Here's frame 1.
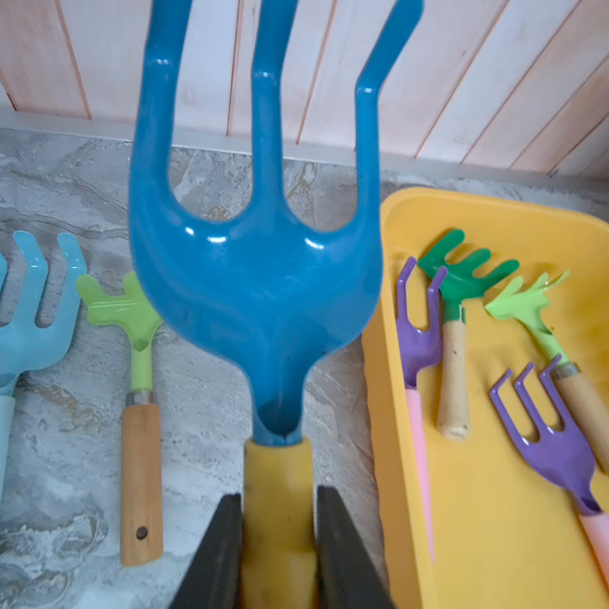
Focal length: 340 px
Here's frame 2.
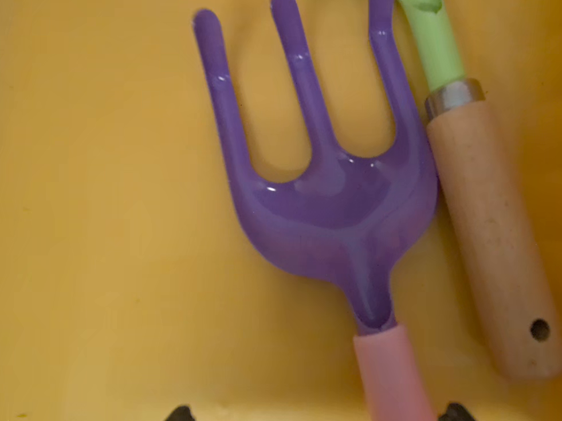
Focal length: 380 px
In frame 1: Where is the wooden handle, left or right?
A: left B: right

A

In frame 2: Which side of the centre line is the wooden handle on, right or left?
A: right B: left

A

